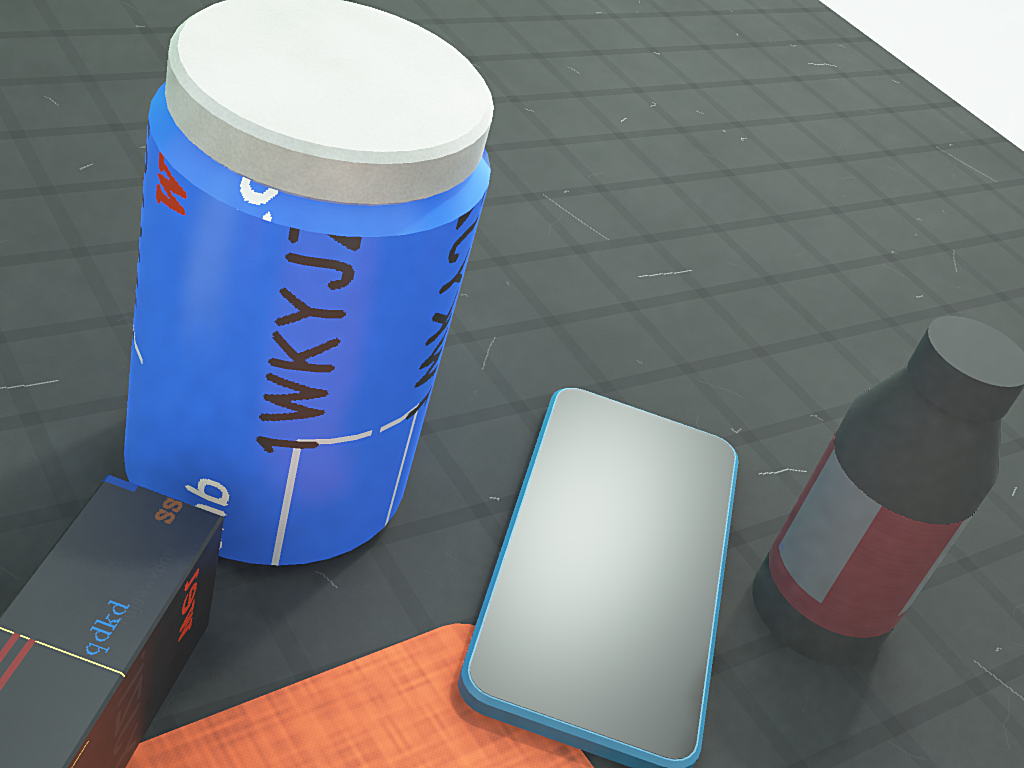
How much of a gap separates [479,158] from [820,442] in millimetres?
225

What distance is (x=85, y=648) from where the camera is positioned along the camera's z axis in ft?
0.94

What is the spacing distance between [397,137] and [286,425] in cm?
8.5

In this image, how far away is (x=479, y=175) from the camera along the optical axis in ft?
1.07

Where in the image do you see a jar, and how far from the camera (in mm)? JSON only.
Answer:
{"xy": [299, 267], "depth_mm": 301}

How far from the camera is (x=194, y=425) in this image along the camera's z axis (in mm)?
340

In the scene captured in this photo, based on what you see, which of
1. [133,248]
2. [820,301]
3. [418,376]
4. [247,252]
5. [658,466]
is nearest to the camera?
[247,252]

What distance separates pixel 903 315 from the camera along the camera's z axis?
0.57 metres

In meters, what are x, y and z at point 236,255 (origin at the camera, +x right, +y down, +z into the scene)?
(-0.066, -0.031, 0.302)

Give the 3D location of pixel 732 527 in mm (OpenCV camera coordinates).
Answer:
(76, 50, 440)

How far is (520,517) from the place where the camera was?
0.41m

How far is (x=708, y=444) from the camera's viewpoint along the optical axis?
17.99 inches

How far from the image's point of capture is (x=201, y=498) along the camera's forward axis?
356mm

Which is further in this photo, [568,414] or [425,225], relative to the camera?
[568,414]

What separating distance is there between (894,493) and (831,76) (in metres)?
0.47

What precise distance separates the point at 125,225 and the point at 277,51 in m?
0.19

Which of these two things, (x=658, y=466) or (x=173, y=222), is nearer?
(x=173, y=222)

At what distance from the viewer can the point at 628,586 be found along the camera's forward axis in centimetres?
39.5

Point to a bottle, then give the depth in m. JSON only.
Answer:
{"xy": [890, 494], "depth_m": 0.358}
